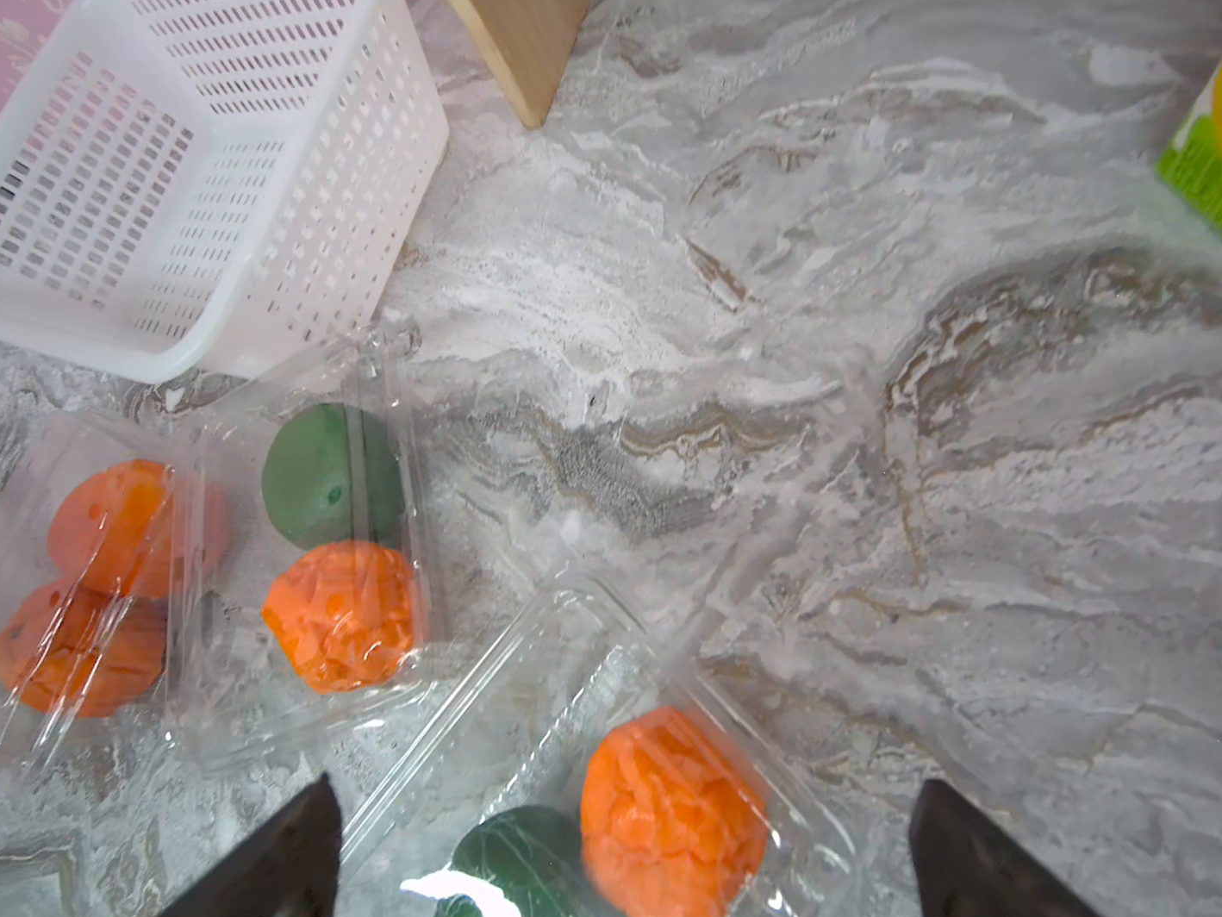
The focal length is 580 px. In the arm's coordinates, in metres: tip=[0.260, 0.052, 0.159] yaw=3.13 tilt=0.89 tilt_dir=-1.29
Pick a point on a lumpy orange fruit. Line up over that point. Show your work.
Lumpy orange fruit: pixel (670, 805)
Spot straight below the gripper: (733, 772)
Gap right in the image ~ -0.019 m
Gap up in the image ~ -0.009 m
Image right, in the arm's axes = (cos(yaw), sin(yaw)) = (cos(3.13), sin(3.13)) = (-1.000, 0.012)
Image up, in the arm's axes = (-sin(yaw), cos(yaw)) = (-0.012, -1.000)
Move = gap right * image right + gap up * image up = -0.019 * (-1.000, 0.012) + (-0.009) * (-0.012, -1.000) = (0.019, 0.009) m
Target = tip + move = (0.260, 0.052) + (0.019, 0.009) = (0.279, 0.061) m
Distance to move = sqrt(0.019**2 + 0.009**2) = 0.021 m
Lined up to begin with (within 0.02 m)? 0.021 >= 0.02, so no
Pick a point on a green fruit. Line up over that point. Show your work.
Green fruit: pixel (320, 507)
Spot straight below the gripper: (733, 772)
Gap right in the image ~ -0.184 m
Gap up in the image ~ 0.103 m
Image right, in the arm's axes = (cos(yaw), sin(yaw)) = (cos(3.13), sin(3.13)) = (-1.000, 0.012)
Image up, in the arm's axes = (-sin(yaw), cos(yaw)) = (-0.012, -1.000)
Move = gap right * image right + gap up * image up = -0.184 * (-1.000, 0.012) + 0.103 * (-0.012, -1.000) = (0.183, -0.105) m
Target = tip + move = (0.260, 0.052) + (0.183, -0.105) = (0.443, -0.053) m
Distance to move = sqrt(0.183**2 + (-0.105)**2) = 0.211 m
Lined up to begin with (within 0.02 m)? 0.211 >= 0.02, so no
